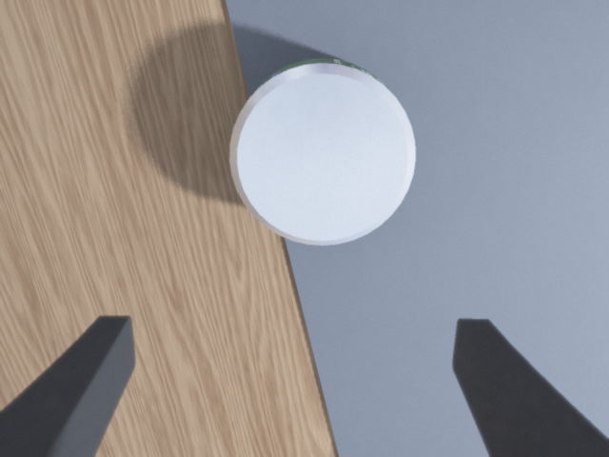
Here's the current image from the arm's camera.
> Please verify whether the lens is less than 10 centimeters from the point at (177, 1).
No
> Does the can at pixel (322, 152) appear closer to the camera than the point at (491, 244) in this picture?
Yes
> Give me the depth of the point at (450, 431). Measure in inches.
14.0 inches
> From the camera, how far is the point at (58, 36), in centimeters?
28.1 centimeters
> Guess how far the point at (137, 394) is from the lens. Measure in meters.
0.353 meters
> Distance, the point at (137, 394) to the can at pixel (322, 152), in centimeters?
19.7 centimeters
